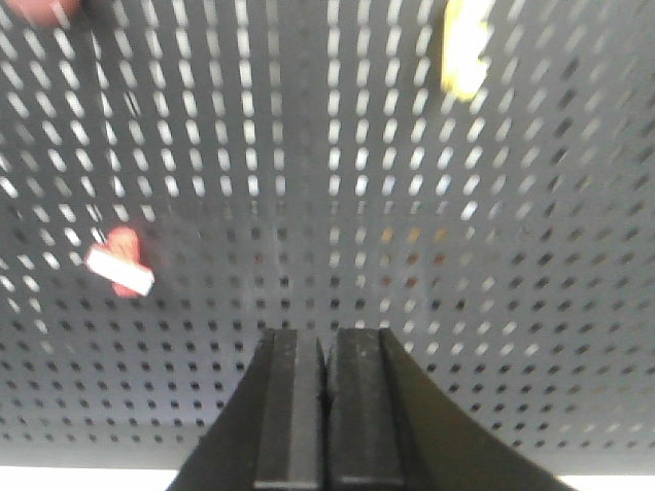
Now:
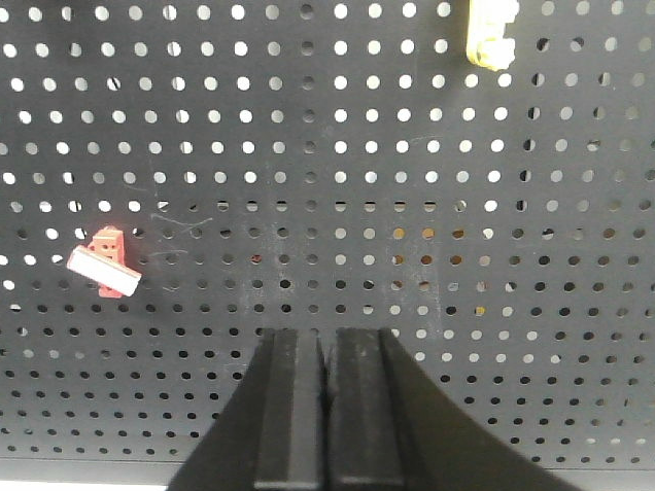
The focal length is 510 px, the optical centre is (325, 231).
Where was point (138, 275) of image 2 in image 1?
[150, 274]
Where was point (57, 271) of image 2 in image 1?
[76, 271]
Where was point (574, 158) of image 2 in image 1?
[543, 165]
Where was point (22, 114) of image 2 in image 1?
[48, 129]
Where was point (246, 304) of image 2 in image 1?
[249, 300]
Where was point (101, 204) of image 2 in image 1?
[118, 209]
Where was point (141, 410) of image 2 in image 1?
[150, 399]
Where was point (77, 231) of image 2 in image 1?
[96, 234]
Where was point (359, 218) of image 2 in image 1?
[352, 221]
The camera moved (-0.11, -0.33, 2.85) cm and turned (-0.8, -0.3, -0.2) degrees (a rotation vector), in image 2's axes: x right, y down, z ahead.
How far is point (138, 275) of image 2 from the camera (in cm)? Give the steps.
Same point in image 1: (150, 274)
Lens distortion: small
Corrected for the turn = (150, 274) rotated by (0.8, 0.3, 0.2) degrees = (153, 266)
Parallax in x = 153 - 138 = 15 px
Pixels from centre = 153 - 325 = -172 px
Depth = (focal length * move right - pixels from centre * move ahead) / parallax = (510 * (-0.11) - (-172) * 2.85) / 15 = (-56.1 - (-490.2)) / 15 = 434.1 / 15 = 28.9 cm
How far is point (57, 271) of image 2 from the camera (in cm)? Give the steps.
Same point in image 1: (76, 271)
Lens distortion: small
Corrected for the turn = (76, 271) rotated by (0.8, 0.3, 0.2) degrees = (79, 263)
Parallax in x = 79 - 57 = 22 px
Pixels from centre = 79 - 325 = -246 px
Depth = (focal length * move right - pixels from centre * move ahead) / parallax = (510 * (-0.11) - (-246) * 2.85) / 22 = (-56.1 - (-701.1)) / 22 = 645 / 22 = 29.3 cm
